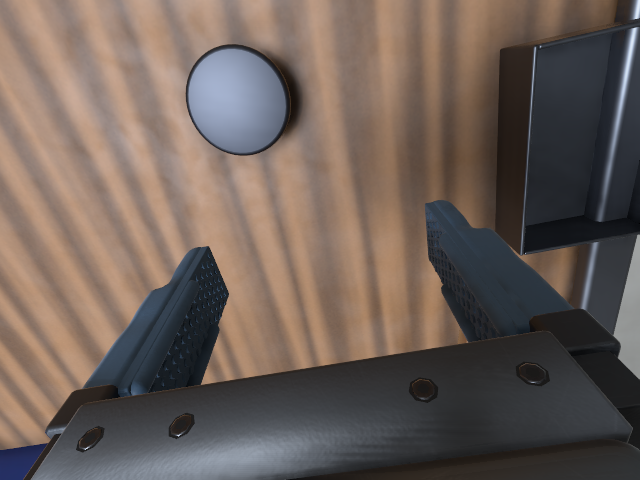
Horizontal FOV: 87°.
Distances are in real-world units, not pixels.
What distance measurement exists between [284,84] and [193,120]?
86 millimetres

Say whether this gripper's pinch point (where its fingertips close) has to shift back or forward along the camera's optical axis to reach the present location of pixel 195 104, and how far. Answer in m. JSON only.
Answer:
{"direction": "forward", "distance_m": 0.137}

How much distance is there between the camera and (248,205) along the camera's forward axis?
1.215 feet

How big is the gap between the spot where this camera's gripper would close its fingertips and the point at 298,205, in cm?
22.3

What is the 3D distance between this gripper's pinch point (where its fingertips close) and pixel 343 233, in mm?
235

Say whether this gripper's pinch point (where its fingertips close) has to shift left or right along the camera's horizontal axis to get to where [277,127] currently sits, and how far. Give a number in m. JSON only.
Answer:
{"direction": "left", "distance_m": 0.038}

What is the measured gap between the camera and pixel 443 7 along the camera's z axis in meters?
0.29

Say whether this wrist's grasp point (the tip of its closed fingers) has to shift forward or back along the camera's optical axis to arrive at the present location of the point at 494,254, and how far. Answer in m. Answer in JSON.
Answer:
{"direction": "back", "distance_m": 0.053}

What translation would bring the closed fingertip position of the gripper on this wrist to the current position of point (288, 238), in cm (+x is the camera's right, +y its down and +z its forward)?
(-3.6, -0.7, 23.6)

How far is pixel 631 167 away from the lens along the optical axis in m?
0.33

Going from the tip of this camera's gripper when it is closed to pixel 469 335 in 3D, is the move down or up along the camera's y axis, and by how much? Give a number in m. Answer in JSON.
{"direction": "down", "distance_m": 0.025}

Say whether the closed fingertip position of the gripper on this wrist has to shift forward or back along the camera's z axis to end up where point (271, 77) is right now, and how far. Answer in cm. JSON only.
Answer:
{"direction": "forward", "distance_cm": 12.8}

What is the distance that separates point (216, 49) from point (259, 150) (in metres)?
0.09

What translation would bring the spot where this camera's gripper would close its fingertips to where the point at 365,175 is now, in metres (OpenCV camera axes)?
(0.048, -0.073, 0.203)

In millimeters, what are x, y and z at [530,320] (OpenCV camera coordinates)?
(48, 18, 77)

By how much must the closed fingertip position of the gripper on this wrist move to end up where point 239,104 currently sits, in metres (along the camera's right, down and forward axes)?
(-0.069, -0.122, 0.138)

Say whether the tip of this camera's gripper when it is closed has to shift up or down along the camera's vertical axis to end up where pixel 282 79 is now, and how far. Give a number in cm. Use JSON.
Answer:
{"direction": "up", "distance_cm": 14.0}

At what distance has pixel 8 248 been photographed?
391mm

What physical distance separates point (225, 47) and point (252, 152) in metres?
0.09

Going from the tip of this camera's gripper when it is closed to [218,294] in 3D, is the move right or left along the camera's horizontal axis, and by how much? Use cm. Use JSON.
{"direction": "left", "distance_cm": 4.5}
